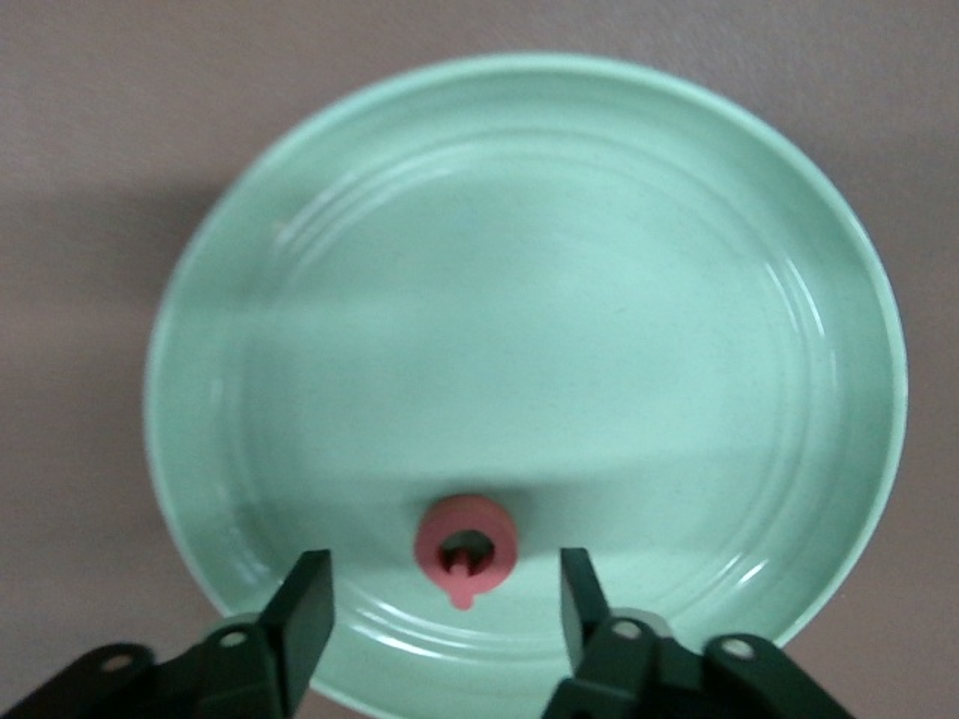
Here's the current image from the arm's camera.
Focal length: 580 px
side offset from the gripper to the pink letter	Right: 0.006 m.
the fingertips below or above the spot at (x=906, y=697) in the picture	Above.
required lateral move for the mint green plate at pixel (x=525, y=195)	Right.
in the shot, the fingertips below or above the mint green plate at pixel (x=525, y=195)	Below.
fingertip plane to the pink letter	0.018 m.
